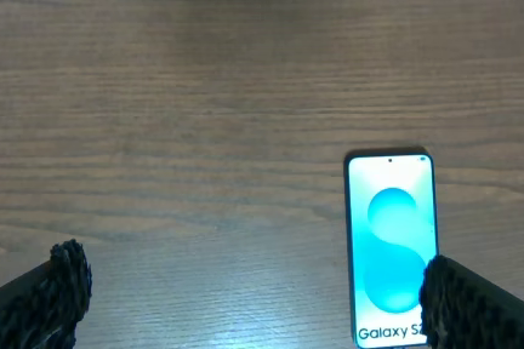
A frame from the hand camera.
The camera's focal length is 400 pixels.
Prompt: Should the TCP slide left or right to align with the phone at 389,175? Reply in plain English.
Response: The phone at 389,175 lies to the gripper's right.

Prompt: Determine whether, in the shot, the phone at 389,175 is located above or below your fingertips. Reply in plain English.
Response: The phone at 389,175 appears above the fingertips in the shot.

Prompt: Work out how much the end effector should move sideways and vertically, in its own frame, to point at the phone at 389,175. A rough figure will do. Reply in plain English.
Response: Aligning the claw with the phone at 389,175 in the gripper's frame takes 4 in to the right and 4 in down.

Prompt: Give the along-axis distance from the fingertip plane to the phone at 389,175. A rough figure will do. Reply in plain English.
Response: Counting only the direction the gripper points, the phone at 389,175 is ahead of the jaw tips by 8 in.

